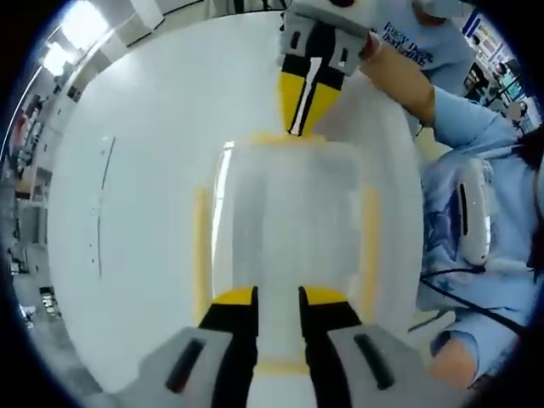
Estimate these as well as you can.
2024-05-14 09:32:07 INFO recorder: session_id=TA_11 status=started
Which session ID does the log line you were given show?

The log line shows the session ID TA_11.

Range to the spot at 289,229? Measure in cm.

20.5

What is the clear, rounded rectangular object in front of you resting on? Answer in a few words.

A white tabletop.

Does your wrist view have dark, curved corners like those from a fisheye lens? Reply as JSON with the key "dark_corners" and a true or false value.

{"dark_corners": true}

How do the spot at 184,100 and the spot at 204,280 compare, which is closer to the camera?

spot at 204,280

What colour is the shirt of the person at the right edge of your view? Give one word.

Blue

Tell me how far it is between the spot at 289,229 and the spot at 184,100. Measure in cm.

27.5

